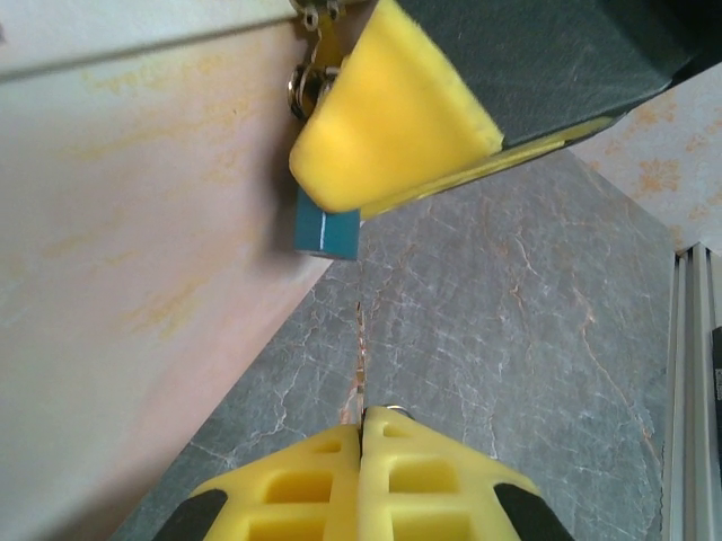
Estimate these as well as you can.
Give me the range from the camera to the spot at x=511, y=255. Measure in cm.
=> 37 cm.
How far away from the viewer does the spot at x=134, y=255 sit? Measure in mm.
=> Close to 66 mm.
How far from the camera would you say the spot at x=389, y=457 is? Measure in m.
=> Depth: 0.07 m.
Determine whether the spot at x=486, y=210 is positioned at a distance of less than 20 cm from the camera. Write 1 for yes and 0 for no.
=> 0
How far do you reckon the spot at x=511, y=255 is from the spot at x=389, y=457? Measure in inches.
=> About 13 in.
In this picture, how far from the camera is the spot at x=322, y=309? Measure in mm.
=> I'd say 247 mm.
